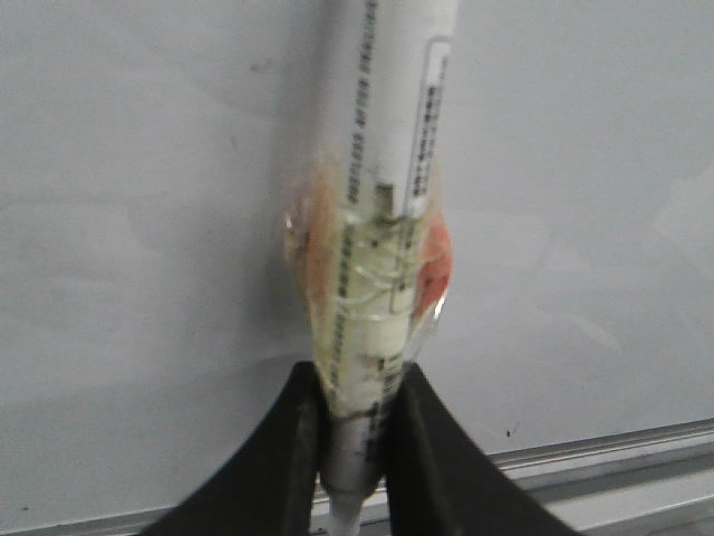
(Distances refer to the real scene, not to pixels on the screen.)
Distance between the spot at pixel x=588, y=343 and the spot at pixel x=272, y=162 please
Measured in 3D, the distance from the spot at pixel x=588, y=343 to the spot at pixel x=272, y=162 is 0.121 meters.
How much distance separates the camera from the spot at pixel x=183, y=189?
Seen from the camera, the spot at pixel x=183, y=189 lies at a depth of 0.108 meters.
Find a white marker. Give the pixel, then the depth in m.
x=374, y=213, 0.089 meters
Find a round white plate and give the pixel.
No round white plate in view, so I can't say.
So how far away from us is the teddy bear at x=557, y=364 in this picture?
I can't answer that: there isn't a teddy bear in the photo.
